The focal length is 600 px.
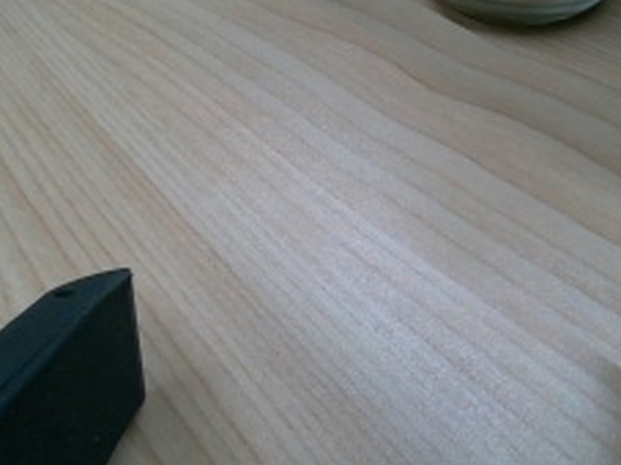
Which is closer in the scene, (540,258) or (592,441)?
(592,441)

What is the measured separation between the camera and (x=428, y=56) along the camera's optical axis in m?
0.185

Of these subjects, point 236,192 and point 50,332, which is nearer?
point 50,332

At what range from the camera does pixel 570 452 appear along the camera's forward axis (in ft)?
0.343

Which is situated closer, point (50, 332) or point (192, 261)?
point (50, 332)

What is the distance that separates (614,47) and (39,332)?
187 millimetres

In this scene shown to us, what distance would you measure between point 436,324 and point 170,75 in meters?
0.110

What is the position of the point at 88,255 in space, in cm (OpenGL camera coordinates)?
(-5.0, -0.5, -13.7)

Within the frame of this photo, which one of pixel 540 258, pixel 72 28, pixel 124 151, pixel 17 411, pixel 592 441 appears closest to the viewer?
pixel 17 411

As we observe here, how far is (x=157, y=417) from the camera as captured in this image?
0.111 m

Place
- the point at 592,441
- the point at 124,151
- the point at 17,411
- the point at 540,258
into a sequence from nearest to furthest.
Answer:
the point at 17,411, the point at 592,441, the point at 540,258, the point at 124,151

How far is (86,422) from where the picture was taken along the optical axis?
75 mm

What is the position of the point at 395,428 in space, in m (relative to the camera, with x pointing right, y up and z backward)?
(0.016, -0.037, -0.109)

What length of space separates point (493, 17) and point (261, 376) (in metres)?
0.143

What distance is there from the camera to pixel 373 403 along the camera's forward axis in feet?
0.367

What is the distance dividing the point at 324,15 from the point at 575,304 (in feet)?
0.418

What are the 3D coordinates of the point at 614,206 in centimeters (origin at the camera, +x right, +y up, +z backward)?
(7.5, 0.6, -14.3)

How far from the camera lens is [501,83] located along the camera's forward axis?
175 mm

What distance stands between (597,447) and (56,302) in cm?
9.5

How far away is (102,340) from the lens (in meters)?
0.080

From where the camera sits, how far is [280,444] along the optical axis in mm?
107

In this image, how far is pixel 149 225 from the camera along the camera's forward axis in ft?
0.467
